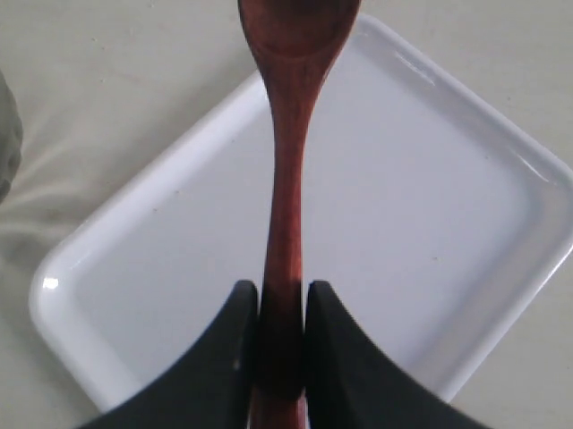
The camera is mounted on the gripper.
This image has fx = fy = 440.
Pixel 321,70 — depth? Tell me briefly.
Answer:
The distance between the lens and pixel 321,70 is 13.3 cm.
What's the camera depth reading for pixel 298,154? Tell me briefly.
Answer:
Pixel 298,154 is at a depth of 12.5 cm.
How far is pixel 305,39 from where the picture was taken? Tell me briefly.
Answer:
Measured from the camera, pixel 305,39 is 13.5 cm away.
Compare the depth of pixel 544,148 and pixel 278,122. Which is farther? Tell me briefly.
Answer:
Of pixel 544,148 and pixel 278,122, the one sitting further away is pixel 544,148.
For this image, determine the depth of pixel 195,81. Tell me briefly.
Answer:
From where the picture was taken, pixel 195,81 is about 27.6 cm away.
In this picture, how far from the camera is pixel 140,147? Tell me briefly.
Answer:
Pixel 140,147 appears at a camera distance of 26.3 cm.
